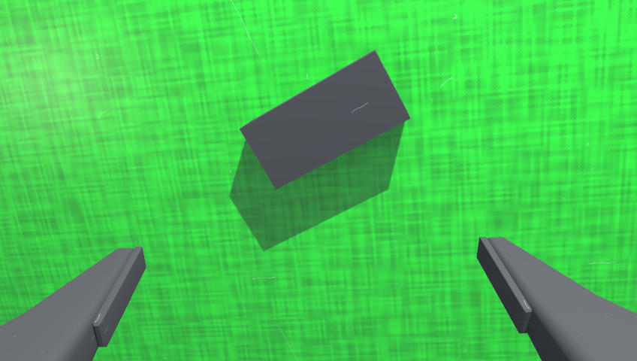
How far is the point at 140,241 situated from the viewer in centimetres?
40.5

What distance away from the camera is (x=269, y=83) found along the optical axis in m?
0.36

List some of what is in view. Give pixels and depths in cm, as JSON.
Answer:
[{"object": "block", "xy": [326, 120], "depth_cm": 32.7}]

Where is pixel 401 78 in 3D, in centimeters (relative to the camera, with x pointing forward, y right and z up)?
(34.6, 5.8, 7.2)

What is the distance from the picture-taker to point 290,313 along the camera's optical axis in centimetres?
40.9

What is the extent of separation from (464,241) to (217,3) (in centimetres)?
25.1

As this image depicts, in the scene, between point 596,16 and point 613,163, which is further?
point 613,163

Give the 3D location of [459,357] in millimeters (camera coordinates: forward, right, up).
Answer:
(403, 115, -145)

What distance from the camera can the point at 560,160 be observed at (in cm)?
34.9

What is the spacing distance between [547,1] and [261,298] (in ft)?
1.00

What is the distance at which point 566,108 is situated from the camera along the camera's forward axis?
339mm

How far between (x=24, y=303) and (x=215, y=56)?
11.17 inches

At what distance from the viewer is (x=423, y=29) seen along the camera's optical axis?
1.099ft

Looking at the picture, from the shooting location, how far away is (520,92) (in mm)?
339

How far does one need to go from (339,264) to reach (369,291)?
0.109 ft

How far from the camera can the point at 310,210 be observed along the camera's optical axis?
0.38 metres

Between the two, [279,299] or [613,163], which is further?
[279,299]
